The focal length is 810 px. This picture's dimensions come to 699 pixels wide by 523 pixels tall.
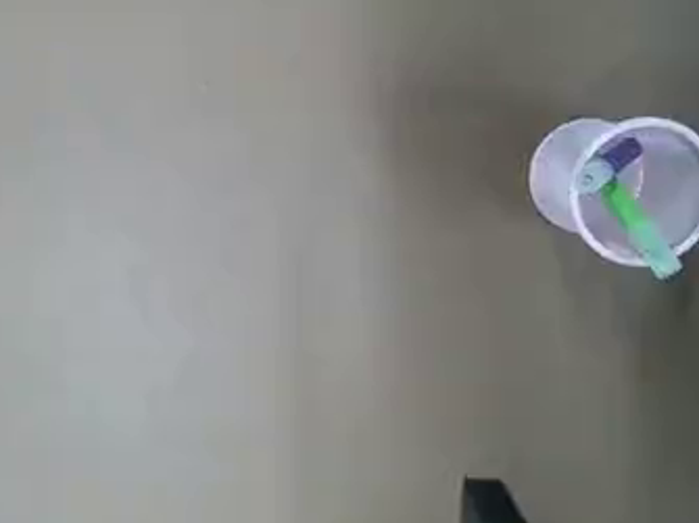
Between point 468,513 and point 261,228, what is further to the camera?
point 261,228

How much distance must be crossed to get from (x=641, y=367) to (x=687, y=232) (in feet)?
0.493

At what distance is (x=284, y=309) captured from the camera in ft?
1.970

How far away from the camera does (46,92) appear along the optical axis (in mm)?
552

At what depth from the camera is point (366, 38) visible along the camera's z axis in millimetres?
564

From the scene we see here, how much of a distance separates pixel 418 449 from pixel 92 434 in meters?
0.249

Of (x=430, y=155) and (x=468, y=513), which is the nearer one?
(x=468, y=513)

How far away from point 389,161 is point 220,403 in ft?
0.724

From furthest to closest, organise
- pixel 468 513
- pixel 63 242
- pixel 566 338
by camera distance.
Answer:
pixel 566 338 → pixel 63 242 → pixel 468 513

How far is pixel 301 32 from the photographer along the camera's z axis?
1.833 feet

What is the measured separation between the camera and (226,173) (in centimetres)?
57.5

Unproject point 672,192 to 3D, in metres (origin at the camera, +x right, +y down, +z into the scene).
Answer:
(0.208, -0.045, 0.544)

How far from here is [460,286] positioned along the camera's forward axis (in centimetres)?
60.8

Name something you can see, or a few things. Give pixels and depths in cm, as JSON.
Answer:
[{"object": "purple pen", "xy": [620, 159], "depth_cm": 56.4}, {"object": "green pen", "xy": [641, 228], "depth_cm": 50.9}]

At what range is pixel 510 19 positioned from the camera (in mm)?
570

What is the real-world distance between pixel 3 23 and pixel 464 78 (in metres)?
0.326

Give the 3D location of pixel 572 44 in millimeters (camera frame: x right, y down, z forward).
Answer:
(155, -153, 577)

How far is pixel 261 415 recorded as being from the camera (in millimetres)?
616
